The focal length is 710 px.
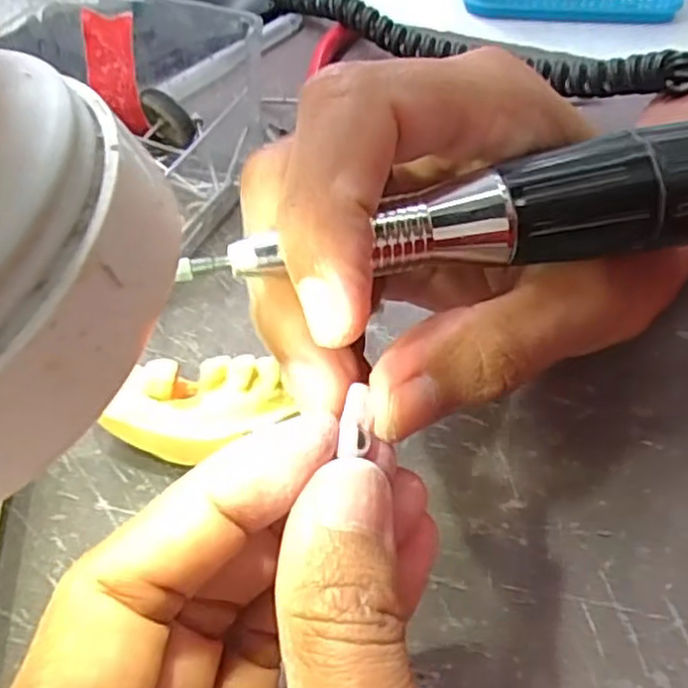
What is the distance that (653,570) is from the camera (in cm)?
17.7

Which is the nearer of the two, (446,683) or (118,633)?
(118,633)

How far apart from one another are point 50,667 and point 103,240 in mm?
64

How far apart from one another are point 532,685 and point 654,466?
2.83 inches

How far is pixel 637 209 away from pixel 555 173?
0.019m

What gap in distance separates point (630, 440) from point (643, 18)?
0.288 meters

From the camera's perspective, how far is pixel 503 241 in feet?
0.451

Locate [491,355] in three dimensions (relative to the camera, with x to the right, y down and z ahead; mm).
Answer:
(29, 2, 135)

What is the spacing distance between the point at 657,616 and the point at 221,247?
18.8cm

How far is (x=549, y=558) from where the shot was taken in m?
0.182

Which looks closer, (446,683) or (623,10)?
(446,683)

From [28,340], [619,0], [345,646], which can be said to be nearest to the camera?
[28,340]

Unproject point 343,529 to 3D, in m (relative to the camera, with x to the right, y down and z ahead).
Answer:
(0.001, 0.031, 0.120)

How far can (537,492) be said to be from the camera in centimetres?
19.4

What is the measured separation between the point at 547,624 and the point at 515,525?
26mm

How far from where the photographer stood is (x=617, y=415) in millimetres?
209

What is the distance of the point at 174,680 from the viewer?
12.6 cm

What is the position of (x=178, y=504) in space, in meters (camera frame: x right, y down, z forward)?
(-0.026, 0.025, 0.119)

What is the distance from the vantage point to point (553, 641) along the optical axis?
169mm

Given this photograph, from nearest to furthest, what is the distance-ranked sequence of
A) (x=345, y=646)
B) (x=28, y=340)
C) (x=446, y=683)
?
(x=28, y=340), (x=345, y=646), (x=446, y=683)

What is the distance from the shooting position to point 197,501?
11.9cm

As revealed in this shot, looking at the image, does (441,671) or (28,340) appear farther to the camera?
(441,671)

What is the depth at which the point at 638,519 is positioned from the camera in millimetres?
186
